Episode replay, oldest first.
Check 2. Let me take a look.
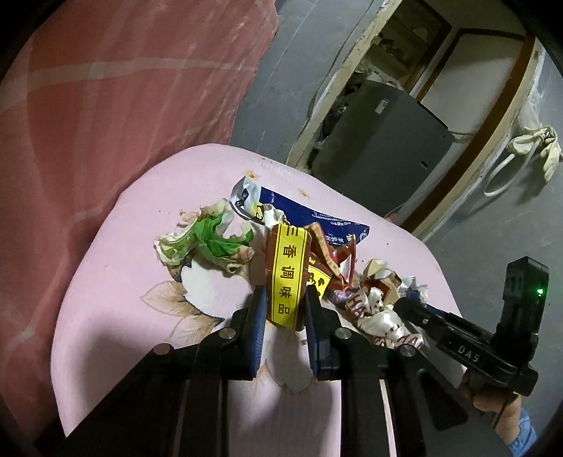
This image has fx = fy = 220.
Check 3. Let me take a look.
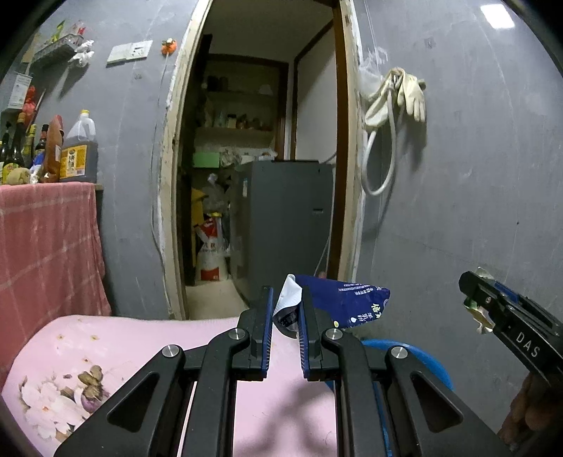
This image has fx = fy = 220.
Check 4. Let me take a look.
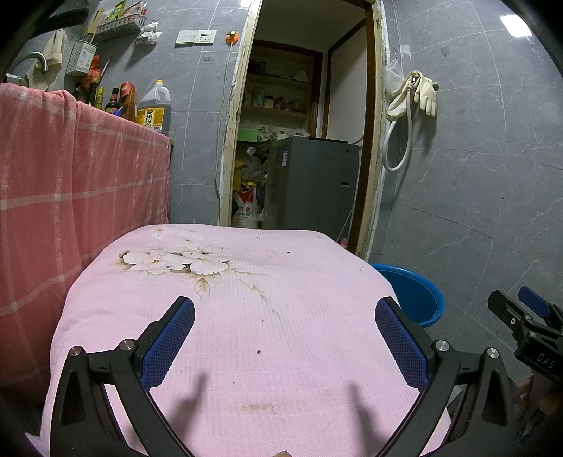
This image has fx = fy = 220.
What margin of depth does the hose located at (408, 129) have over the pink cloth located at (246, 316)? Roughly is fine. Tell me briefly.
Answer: Estimated 59 cm.
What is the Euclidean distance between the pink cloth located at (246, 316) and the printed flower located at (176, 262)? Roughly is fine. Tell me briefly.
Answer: Best guess: 15 cm.
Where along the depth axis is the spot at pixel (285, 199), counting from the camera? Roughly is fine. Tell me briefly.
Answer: 129 cm.
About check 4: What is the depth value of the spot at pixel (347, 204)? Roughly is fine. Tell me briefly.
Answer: Roughly 142 cm from the viewpoint.
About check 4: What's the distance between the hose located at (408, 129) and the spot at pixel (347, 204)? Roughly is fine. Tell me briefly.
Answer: About 71 cm, straight-line.
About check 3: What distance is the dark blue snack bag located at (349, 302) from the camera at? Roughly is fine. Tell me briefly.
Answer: Roughly 15 cm from the viewpoint.
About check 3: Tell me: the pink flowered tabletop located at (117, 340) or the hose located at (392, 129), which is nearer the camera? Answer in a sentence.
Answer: The pink flowered tabletop is in front.
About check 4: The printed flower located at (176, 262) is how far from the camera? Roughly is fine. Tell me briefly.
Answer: 28 cm or so.
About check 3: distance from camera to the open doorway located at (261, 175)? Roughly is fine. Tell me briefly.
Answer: Around 105 cm.
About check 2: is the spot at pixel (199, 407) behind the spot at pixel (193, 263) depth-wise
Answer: No.
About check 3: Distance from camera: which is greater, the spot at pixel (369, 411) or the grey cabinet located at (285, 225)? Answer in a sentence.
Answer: I'd go with the grey cabinet located at (285, 225).
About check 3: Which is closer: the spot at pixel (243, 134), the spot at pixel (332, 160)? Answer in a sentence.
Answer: The spot at pixel (332, 160) is closer to the camera.
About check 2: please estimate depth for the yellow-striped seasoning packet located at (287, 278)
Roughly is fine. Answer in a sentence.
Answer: I'd say 12 cm.
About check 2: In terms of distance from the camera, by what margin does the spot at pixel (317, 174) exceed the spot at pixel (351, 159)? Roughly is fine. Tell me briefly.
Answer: 34 cm.
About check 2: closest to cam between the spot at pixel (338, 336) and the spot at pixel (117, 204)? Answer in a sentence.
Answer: The spot at pixel (338, 336) is closest.
